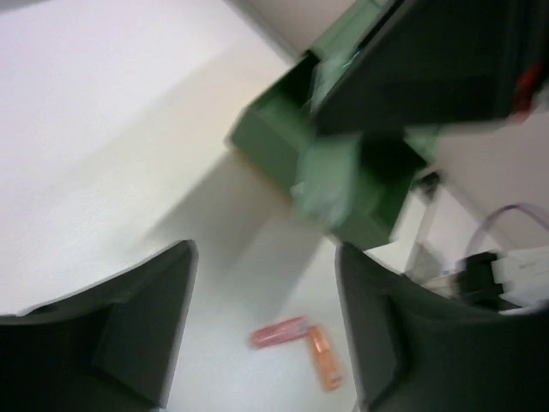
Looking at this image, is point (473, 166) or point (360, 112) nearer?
point (360, 112)

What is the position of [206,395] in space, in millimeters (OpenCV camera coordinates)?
(-80, 213, 376)

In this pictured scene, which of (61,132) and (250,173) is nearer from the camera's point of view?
(61,132)

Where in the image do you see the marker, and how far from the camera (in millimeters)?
[280, 333], 437 millimeters

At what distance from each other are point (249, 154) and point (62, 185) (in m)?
0.231

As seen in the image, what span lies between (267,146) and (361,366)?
0.235m

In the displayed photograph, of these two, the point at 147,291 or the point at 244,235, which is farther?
the point at 244,235

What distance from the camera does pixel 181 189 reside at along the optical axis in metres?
0.457

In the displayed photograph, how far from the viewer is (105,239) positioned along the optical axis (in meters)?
0.388

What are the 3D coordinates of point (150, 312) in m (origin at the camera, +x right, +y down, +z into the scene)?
(-0.037, 0.031, 0.098)

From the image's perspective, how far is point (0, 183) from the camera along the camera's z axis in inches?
14.16

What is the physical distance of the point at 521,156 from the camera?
0.663m

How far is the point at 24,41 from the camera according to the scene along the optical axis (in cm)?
43.0

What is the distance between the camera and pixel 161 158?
46.1 centimetres

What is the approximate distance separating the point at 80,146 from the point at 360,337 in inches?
16.81

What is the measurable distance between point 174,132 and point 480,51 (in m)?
0.423

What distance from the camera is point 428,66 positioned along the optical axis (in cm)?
14.1

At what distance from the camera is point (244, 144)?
324mm
